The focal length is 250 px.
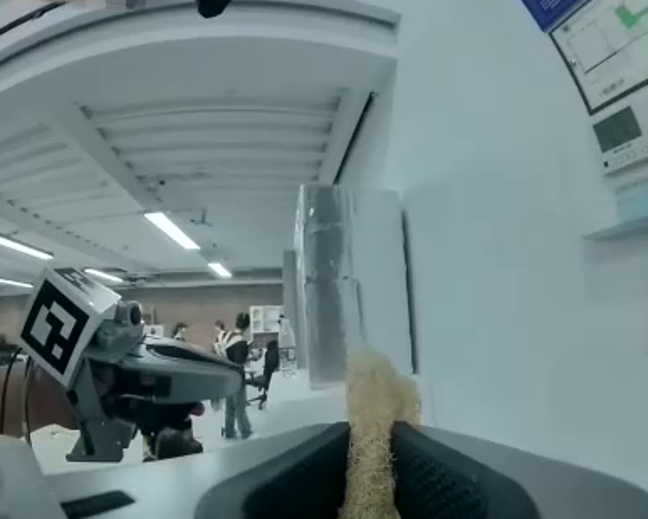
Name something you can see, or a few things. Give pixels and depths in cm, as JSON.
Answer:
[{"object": "sponge", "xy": [371, 477], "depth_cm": 8.1}]

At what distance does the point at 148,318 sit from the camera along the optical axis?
5345mm

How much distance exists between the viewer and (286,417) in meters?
0.604

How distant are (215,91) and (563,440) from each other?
83.98 inches

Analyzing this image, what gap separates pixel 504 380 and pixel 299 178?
7.976 feet

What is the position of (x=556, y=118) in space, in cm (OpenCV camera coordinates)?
(38.3, -26.6, 30.9)

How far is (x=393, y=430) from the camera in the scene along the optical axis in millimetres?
84

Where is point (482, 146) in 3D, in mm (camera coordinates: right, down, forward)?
(369, -287, 527)

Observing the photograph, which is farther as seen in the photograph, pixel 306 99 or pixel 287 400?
pixel 306 99

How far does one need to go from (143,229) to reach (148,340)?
3.791 meters

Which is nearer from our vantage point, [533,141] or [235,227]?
[533,141]

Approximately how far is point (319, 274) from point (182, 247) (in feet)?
13.046

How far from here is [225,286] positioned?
5.719m

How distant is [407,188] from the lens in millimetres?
919

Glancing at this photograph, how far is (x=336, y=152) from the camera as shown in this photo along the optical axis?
75.34 inches

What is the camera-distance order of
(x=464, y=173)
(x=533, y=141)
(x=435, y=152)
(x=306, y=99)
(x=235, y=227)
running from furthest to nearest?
(x=235, y=227) → (x=306, y=99) → (x=435, y=152) → (x=464, y=173) → (x=533, y=141)

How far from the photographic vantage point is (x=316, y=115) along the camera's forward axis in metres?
1.734

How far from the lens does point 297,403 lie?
61.7 centimetres
